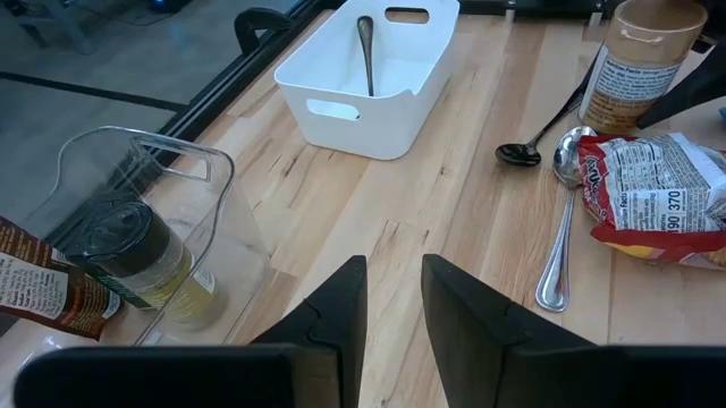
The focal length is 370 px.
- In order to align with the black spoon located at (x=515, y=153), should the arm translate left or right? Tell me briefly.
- right
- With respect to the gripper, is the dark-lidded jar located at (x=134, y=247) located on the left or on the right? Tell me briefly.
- Left, no doubt.
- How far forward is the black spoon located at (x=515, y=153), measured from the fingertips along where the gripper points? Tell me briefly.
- 24 cm along the approach axis.
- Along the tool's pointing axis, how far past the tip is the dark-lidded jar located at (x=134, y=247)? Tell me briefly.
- 9 cm along the approach axis.
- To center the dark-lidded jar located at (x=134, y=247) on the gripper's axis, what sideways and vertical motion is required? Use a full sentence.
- It's 15 cm to the left and 4 cm down in the gripper's frame.
